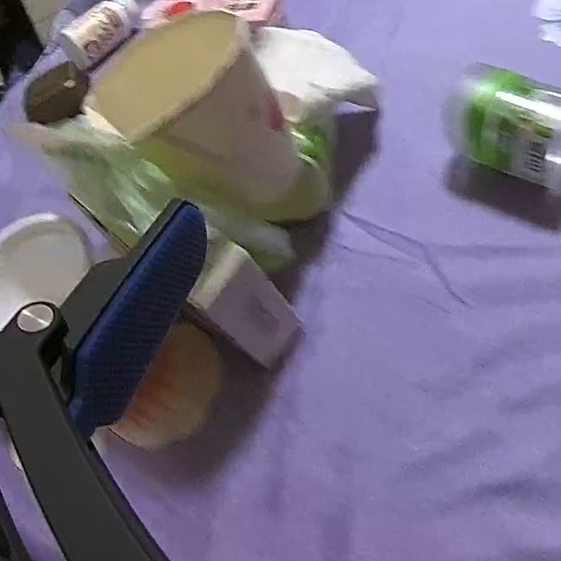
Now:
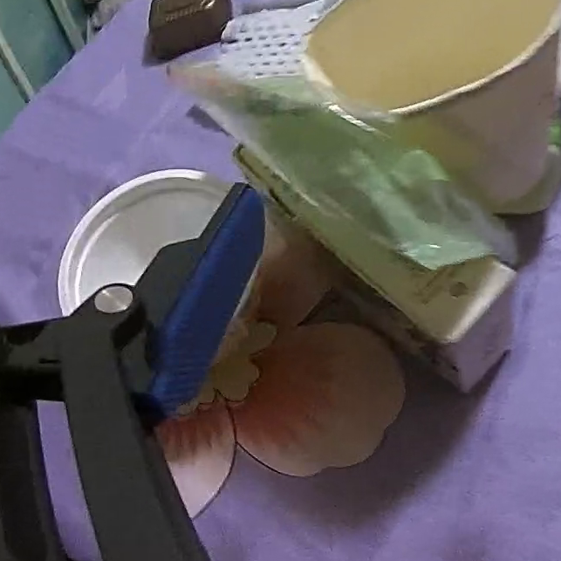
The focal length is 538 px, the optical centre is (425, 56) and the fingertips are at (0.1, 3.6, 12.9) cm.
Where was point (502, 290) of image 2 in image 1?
[236, 267]
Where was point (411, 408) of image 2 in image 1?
[227, 384]
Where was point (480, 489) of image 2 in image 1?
[289, 447]
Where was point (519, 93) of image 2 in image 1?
[224, 114]
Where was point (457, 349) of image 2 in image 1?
[221, 322]
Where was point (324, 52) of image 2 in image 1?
[106, 105]
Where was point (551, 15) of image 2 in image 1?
[225, 49]
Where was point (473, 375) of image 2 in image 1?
[263, 350]
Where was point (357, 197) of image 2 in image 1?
[119, 205]
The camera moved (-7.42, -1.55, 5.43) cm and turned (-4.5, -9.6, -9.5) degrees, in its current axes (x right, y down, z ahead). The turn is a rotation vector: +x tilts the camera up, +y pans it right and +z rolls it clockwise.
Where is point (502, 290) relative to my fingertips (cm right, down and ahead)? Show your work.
In image 1: (236, 267)
Lens distortion: too large to triangulate
Depth by eye ≈ 15.0 cm
Right of the camera ≈ 2.3 cm
Down from the camera ≈ 7.1 cm
Offset = (right, down, depth) - fingertips = (2.3, 7.1, 15.0) - (0.1, 3.6, 12.9) = (2.2, 3.5, 2.1) cm
Between the fingers? no
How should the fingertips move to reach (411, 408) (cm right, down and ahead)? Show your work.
In image 1: (227, 384)
Lens distortion: too large to triangulate
Depth by eye ≈ 18.0 cm
Right of the camera ≈ -0.6 cm
Down from the camera ≈ 14.0 cm
Offset = (right, down, depth) - fingertips = (-0.6, 14.0, 18.0) - (0.1, 3.6, 12.9) = (-0.7, 10.4, 5.1) cm
Between the fingers? no
